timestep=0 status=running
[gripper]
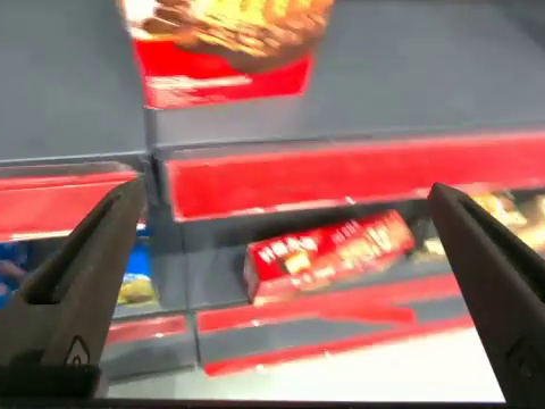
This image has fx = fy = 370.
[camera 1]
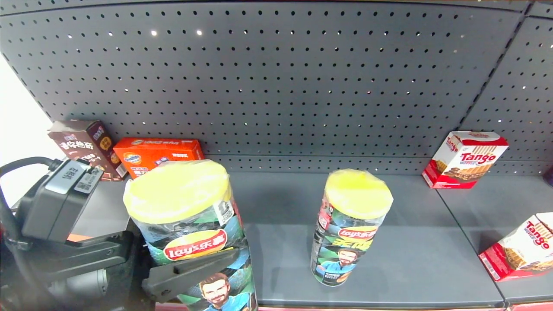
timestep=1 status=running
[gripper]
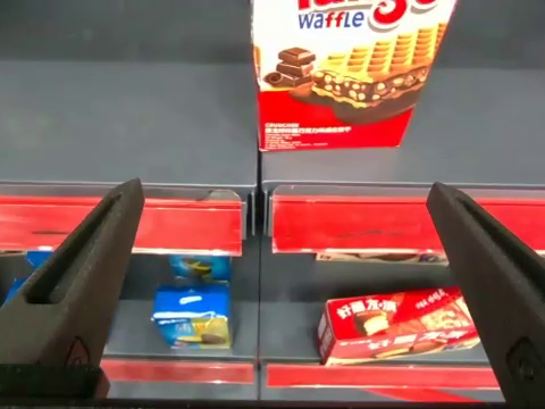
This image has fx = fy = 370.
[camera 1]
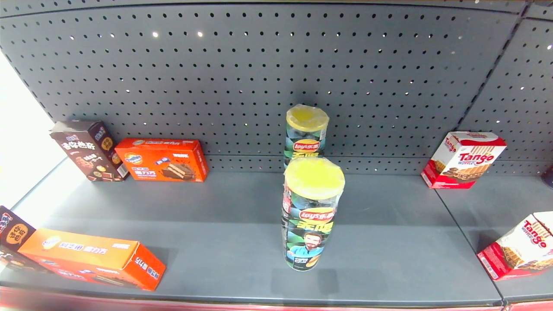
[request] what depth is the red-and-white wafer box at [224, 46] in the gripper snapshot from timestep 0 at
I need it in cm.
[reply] 18.8
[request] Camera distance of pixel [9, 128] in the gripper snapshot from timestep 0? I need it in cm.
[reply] 19.8
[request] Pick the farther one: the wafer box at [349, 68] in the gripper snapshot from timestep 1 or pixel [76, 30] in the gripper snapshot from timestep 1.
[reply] pixel [76, 30] in the gripper snapshot from timestep 1
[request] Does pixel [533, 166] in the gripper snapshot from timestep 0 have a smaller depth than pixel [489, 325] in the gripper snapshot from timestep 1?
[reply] no
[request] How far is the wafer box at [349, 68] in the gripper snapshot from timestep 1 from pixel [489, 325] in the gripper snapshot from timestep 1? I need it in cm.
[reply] 15.3
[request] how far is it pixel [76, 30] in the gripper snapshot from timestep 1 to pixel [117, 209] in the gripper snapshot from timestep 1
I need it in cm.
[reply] 32.6
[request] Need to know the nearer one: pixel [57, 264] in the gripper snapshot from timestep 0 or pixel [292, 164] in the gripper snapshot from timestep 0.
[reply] pixel [57, 264] in the gripper snapshot from timestep 0
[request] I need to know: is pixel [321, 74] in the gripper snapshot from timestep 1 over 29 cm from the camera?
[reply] no
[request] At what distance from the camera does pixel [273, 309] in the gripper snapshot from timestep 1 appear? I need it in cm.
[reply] 60.6
